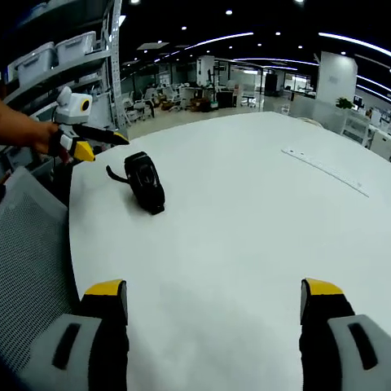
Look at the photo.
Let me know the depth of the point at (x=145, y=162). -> 270 millimetres
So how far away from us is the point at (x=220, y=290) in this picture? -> 176 millimetres
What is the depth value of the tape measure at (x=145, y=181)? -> 270 millimetres
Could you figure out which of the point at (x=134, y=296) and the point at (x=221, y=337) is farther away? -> The point at (x=134, y=296)
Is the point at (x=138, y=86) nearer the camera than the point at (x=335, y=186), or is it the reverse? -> The point at (x=335, y=186)
